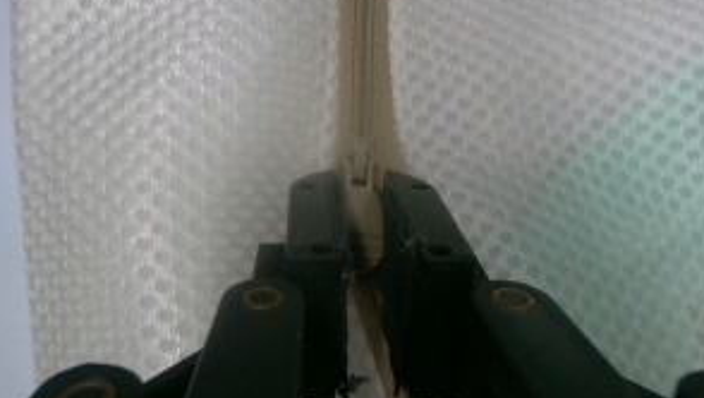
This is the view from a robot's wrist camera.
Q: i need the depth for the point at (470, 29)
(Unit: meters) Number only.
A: 0.127
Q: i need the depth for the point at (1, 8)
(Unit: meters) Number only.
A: 0.113
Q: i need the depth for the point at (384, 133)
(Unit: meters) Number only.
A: 0.103
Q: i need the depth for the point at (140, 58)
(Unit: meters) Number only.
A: 0.110
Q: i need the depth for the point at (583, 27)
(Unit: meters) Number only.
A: 0.131
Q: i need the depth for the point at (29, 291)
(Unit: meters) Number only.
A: 0.107
